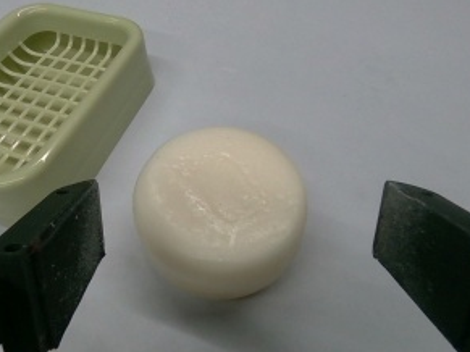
> Estimate how far from the lens the soap bar is. [inches] No need to be exact.
Roughly 5 in.
> Determine whether the soap bar is wider than 1 in. (yes/no)
Yes.
> In terms of depth, which comes first from the camera: the green soap dish or the white table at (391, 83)?
The green soap dish.
